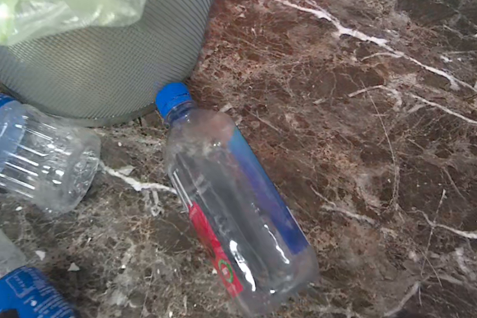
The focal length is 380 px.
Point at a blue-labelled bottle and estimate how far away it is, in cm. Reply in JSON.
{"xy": [258, 247], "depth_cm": 25.7}
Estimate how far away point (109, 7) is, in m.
0.19
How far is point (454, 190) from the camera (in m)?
0.36
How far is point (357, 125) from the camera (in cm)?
38.0
